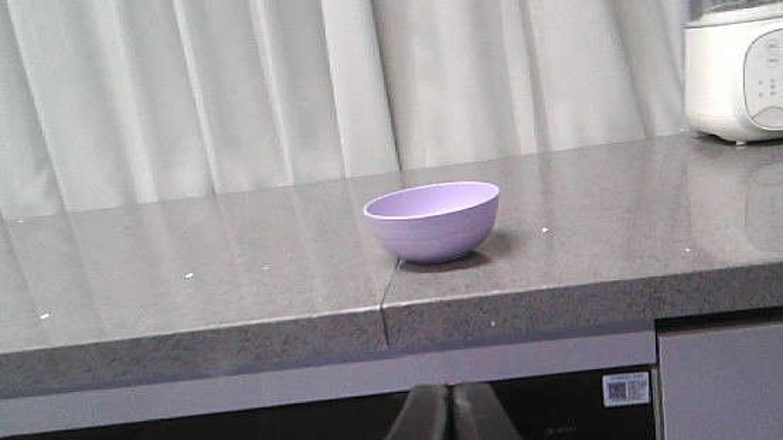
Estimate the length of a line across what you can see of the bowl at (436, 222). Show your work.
Physical size: about 11.1 cm
Edge pixels: (375, 230), (494, 216)
Apparent size = sqrt((494 - 375)^2 + (230 - 216)^2) = 120 px
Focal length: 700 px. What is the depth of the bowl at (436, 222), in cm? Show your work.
Depth = focal length * physical size / apparent size = 700 * 11.1 / 120 = 64.8 cm
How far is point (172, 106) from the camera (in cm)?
118.9
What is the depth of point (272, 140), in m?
1.210
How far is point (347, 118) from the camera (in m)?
1.169
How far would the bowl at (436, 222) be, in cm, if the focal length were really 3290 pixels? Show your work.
Depth = focal length * physical size / apparent size = 3290 * 11.1 / 120 = 304.3 cm
